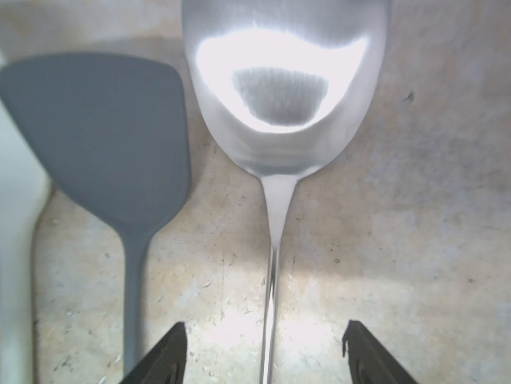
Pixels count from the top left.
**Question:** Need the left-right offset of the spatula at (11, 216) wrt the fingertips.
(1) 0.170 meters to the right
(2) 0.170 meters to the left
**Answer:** 2

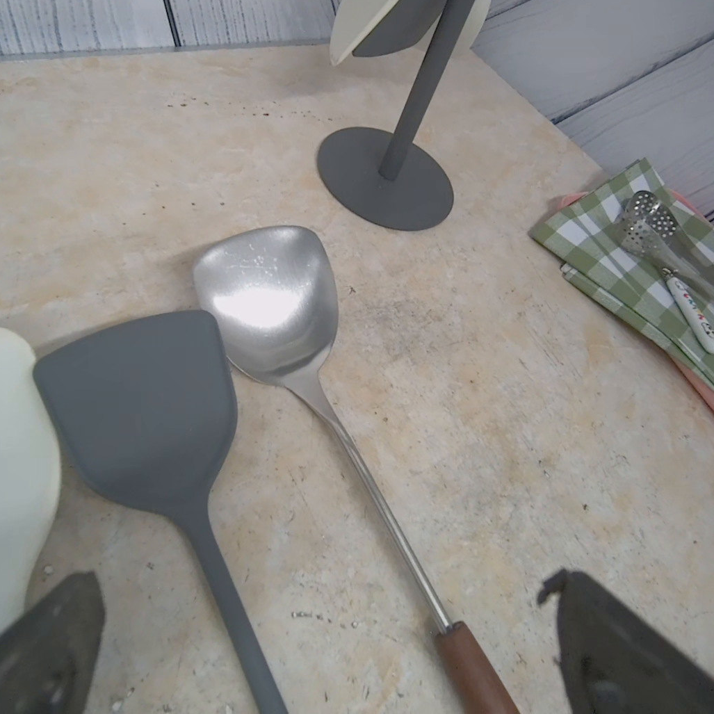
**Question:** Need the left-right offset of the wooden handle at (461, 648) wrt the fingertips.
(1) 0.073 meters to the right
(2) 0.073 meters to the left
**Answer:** 1

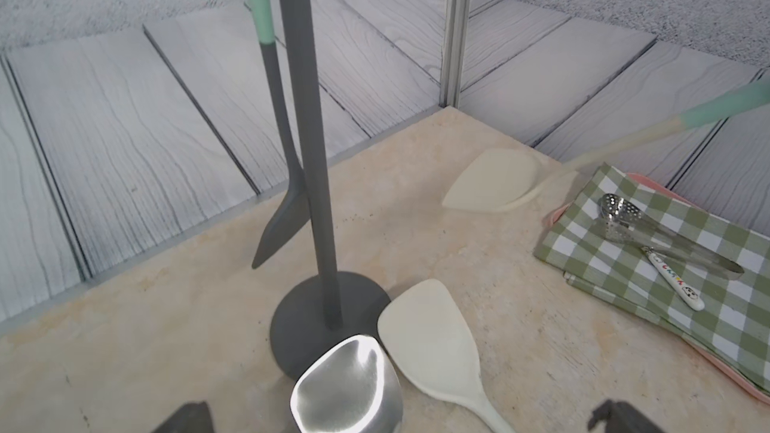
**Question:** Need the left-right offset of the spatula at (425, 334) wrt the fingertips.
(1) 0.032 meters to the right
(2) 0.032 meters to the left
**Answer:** 1

